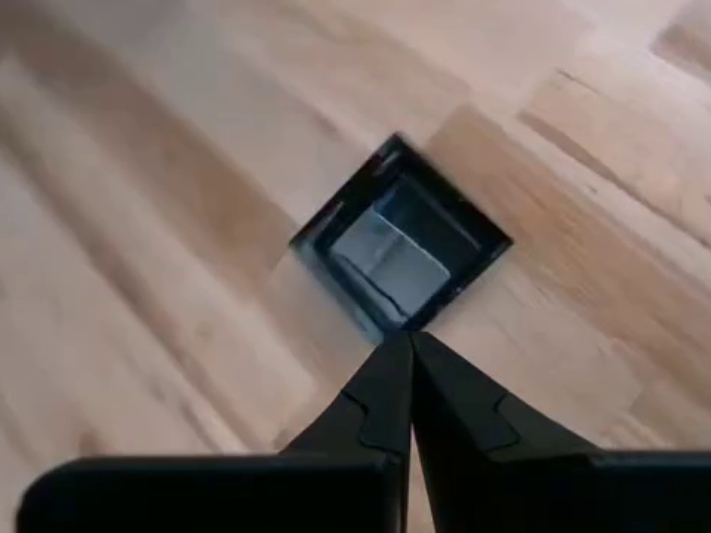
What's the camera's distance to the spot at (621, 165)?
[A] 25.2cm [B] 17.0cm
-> B
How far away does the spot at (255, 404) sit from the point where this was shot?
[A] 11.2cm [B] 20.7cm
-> B
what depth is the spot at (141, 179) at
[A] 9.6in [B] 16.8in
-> A
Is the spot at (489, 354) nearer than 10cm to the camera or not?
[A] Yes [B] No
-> B
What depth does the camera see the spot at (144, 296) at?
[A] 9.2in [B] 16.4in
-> A
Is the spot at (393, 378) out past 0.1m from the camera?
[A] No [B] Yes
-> A
